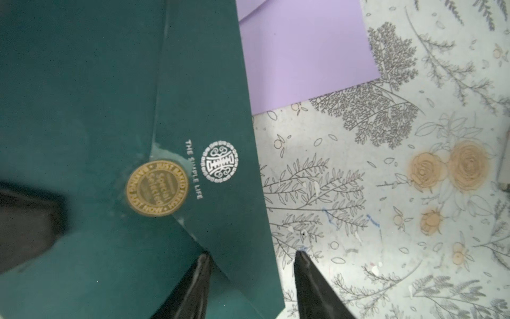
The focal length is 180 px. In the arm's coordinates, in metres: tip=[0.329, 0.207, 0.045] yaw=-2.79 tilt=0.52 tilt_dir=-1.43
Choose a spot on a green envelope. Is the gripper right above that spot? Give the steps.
Green envelope: pixel (82, 82)
Going straight down, the gripper lands at: (248, 239)
Error right in the image ≈ -0.073 m
Error up in the image ≈ 0.078 m
Image right, in the arm's axes = (cos(yaw), sin(yaw)) = (cos(-2.79), sin(-2.79)) = (-0.939, -0.344)
Image up, in the arm's axes = (-sin(yaw), cos(yaw)) = (0.344, -0.939)
Move = error right · image right + error up · image up = -0.073 · (-0.939, -0.344) + 0.078 · (0.344, -0.939) = (0.095, -0.048) m
New position = tip + move = (0.329, 0.207) + (0.095, -0.048) = (0.424, 0.159) m
Length of the move = √(0.095² + (-0.048)²) = 0.106 m
Lined up (within 0.02 m)? 0.106 ≥ 0.02, so no
